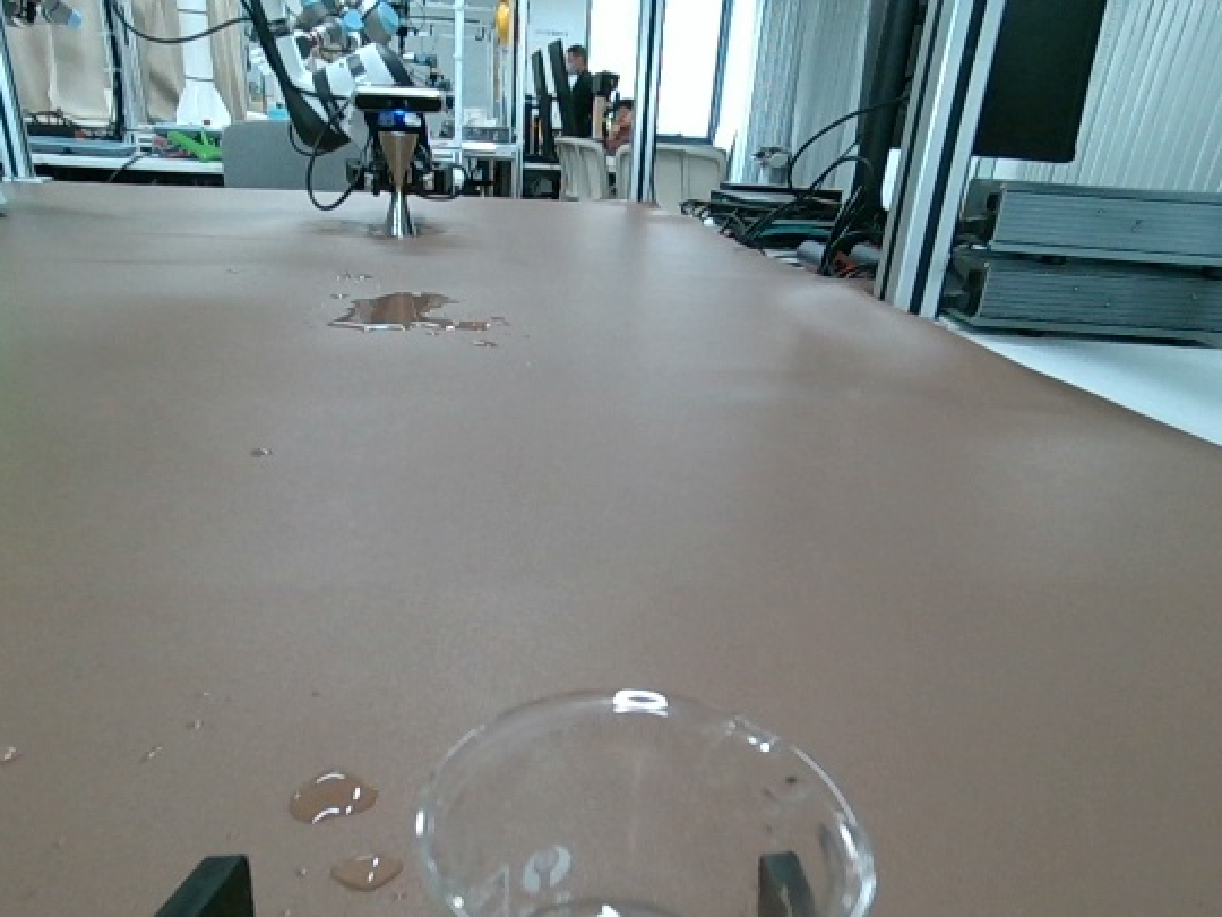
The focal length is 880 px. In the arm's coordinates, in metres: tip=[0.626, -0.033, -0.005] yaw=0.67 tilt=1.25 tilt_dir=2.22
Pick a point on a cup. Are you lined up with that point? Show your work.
Cup: at (648, 872)
Going straight down, the gripper lands at: (511, 898)
Gap right in the image ≈ 0.028 m
Gap up in the image ≈ 0.007 m
Image right, in the arm's axes = (cos(yaw), sin(yaw)) = (cos(0.67), sin(0.67)) = (0.784, 0.621)
Image up, in the arm's axes = (-sin(yaw), cos(yaw)) = (-0.621, 0.784)
Move = gap right × image right + gap up × image up = 0.028 × (0.784, 0.621) + 0.007 × (-0.621, 0.784) = (0.018, 0.023) m
Target = tip + move = (0.626, -0.033) + (0.018, 0.023) = (0.644, -0.010) m
Length of the move = √(0.018² + 0.023²) = 0.029 m
Lined up (within 0.02 m)? 0.029 ≥ 0.02, so no
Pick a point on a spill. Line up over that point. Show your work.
Spill: at (336, 793)
Going straight down, the gripper lands at: (511, 898)
Gap right in the image ≈ -0.039 m
Gap up in the image ≈ 0.025 m
Image right, in the arm's axes = (cos(yaw), sin(yaw)) = (cos(0.67), sin(0.67)) = (0.784, 0.621)
Image up, in the arm's axes = (-sin(yaw), cos(yaw)) = (-0.621, 0.784)
Move = gap right × image right + gap up × image up = -0.039 × (0.784, 0.621) + 0.025 × (-0.621, 0.784) = (-0.046, -0.005) m
Target = tip + move = (0.626, -0.033) + (-0.046, -0.005) = (0.580, -0.038) m
Length of the move = √((-0.046)² + (-0.005)²) = 0.046 m
Lined up to begin with (within 0.02 m)? 0.046 ≥ 0.02, so no
